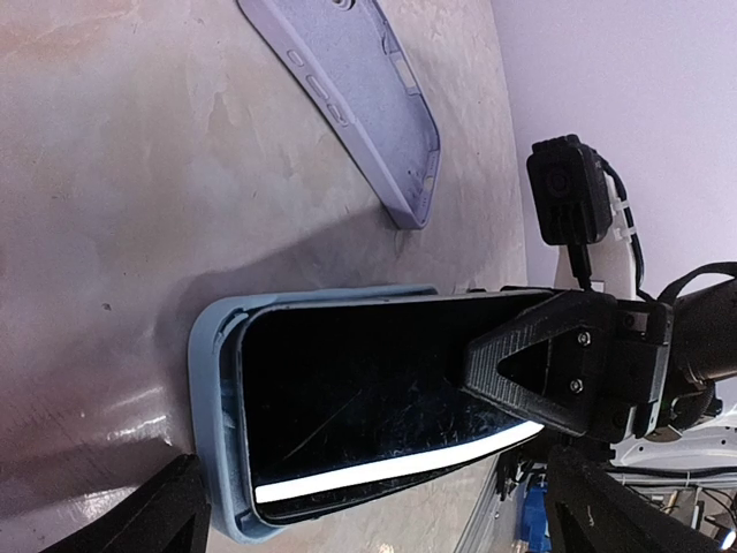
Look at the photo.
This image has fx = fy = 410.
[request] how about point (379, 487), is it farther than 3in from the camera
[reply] yes
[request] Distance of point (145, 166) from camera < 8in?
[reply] yes
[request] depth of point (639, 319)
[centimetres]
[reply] I'd say 15.9cm.
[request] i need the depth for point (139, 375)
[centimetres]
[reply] It's roughly 8.6cm from the lens.
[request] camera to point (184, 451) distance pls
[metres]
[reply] 0.096m or so.
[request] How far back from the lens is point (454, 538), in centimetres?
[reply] Somewhere near 30.9cm.
